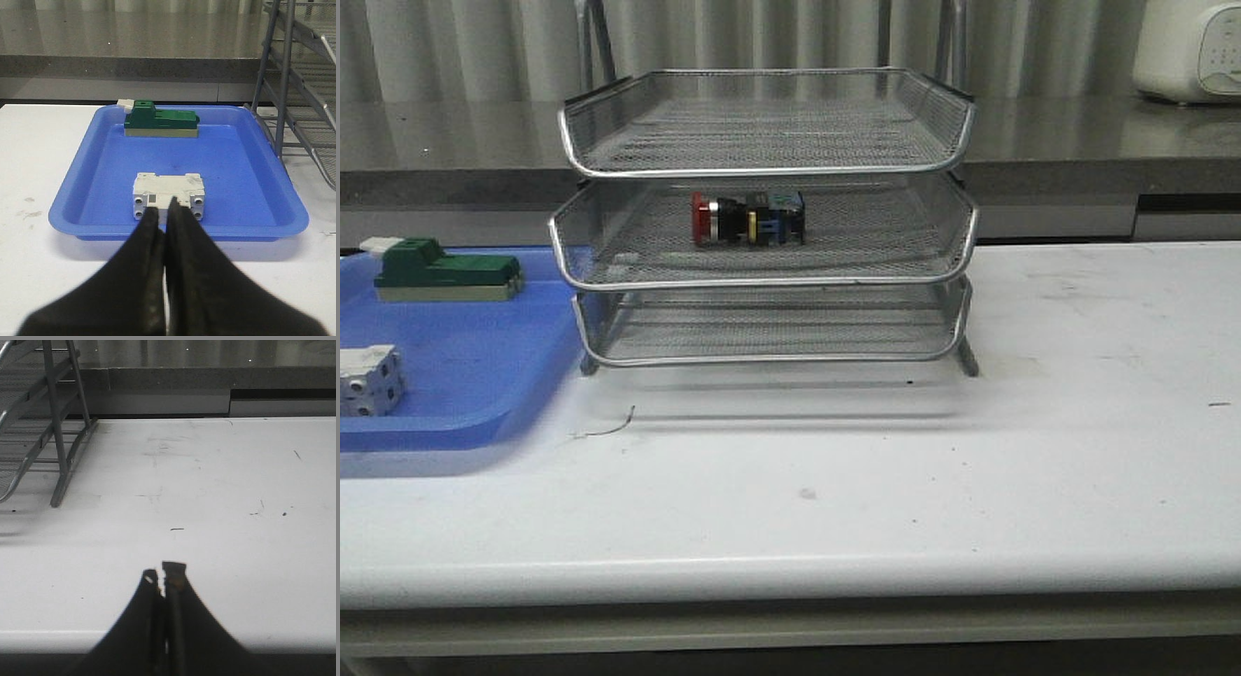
Query: I need to know which of point <69, 638> and point <35, 552> is farther from the camera.
Result: From the camera's viewpoint, the farther of point <69, 638> and point <35, 552> is point <35, 552>.
Query: What depth would a depth sensor at the camera report for point <203, 584>?
Result: Point <203, 584> appears at a camera distance of 12.7 inches.
Query: distance between point <187, 396> and point <69, 638>?
Result: The 3D distance between point <187, 396> and point <69, 638> comes to 19.3 inches.
Query: how far past point <126, 489> is point <187, 396>, depth-wise
Result: Point <187, 396> is farther from the camera than point <126, 489> by 7.1 inches.
Query: In this picture, how far from the camera is point <165, 633>?
Result: The camera is separated from point <165, 633> by 3.8 inches.
Query: How far is point <69, 499> from me, looking through this camera?
Result: The distance from the camera to point <69, 499> comes out to 17.2 inches.
